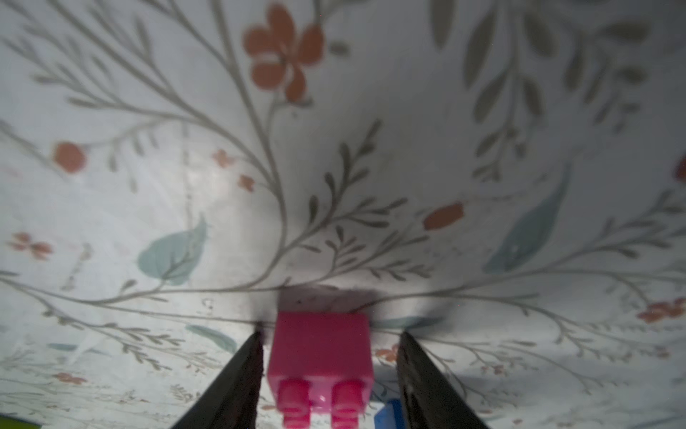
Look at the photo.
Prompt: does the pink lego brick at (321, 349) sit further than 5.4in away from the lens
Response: no

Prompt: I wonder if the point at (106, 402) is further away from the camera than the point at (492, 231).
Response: yes

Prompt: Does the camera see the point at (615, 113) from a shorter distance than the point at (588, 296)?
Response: yes

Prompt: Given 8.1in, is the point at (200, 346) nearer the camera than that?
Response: yes

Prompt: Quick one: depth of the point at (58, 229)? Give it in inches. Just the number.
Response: 2.5

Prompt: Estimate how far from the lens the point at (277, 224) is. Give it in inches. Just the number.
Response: 2.4

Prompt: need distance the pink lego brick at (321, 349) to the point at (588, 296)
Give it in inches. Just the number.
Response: 3.4

